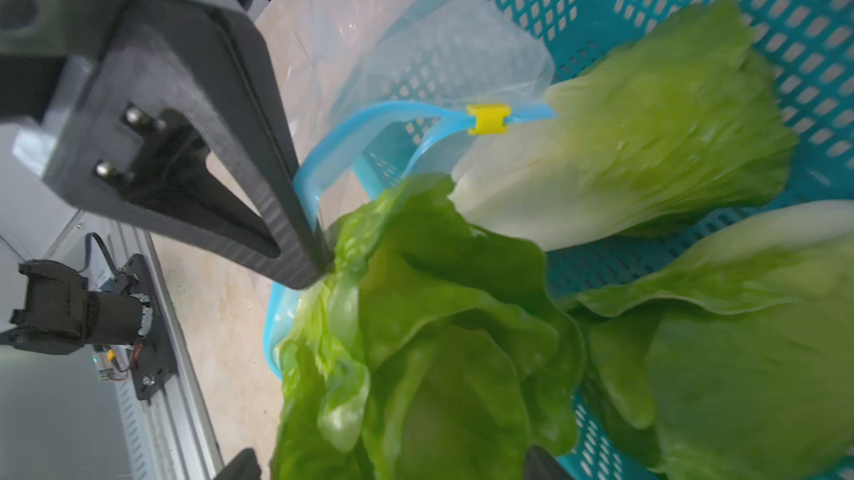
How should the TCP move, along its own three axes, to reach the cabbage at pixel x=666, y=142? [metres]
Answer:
0.131 meters to the right; 0.070 meters up; 0.104 meters forward
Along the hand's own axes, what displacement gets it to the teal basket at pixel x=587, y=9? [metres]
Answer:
0.148 meters to the right; 0.147 meters up; 0.249 meters forward
